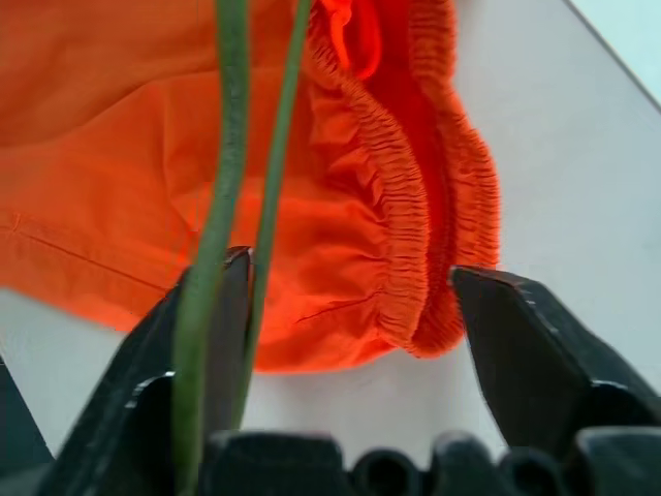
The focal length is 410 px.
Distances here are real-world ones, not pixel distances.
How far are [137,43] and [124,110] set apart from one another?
0.139 feet

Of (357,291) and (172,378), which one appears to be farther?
(357,291)

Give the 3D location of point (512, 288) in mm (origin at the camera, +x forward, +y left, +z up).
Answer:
(76, -35, -8)

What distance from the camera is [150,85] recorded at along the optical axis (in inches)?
8.02

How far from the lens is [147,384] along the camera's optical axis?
0.060 meters

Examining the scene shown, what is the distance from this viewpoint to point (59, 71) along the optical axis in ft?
0.675

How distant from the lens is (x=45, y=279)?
7.11 inches

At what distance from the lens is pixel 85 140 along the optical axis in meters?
0.198

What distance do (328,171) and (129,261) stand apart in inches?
3.95

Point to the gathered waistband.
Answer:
(412, 226)

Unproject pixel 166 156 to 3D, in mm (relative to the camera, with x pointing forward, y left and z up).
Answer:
(198, 77, 44)

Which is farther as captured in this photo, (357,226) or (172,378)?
(357,226)

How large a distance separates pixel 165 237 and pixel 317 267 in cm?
7.5

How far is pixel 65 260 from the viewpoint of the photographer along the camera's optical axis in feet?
0.603

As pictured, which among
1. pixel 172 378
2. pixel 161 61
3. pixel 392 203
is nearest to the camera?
pixel 172 378

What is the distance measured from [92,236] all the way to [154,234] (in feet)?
0.091

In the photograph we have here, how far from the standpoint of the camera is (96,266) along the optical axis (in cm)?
18.6

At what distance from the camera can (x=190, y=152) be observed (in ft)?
0.654
